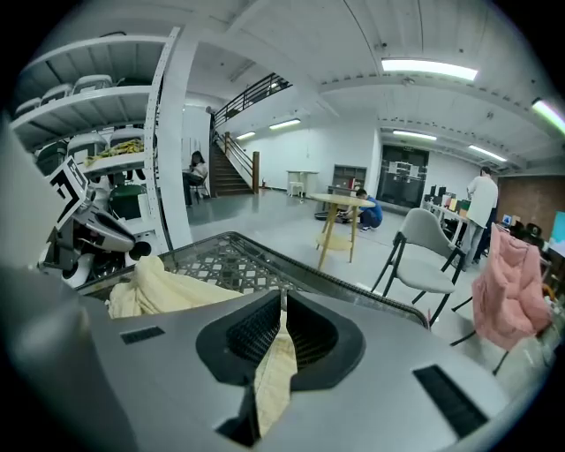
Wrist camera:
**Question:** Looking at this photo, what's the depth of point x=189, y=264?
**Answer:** About 310 millimetres

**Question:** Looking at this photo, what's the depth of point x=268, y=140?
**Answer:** About 4582 millimetres

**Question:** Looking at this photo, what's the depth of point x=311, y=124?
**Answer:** About 3521 millimetres

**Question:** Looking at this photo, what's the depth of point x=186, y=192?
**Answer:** About 2277 millimetres

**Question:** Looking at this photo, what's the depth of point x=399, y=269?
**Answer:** About 626 millimetres

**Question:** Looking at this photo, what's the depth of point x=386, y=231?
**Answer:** About 2419 millimetres

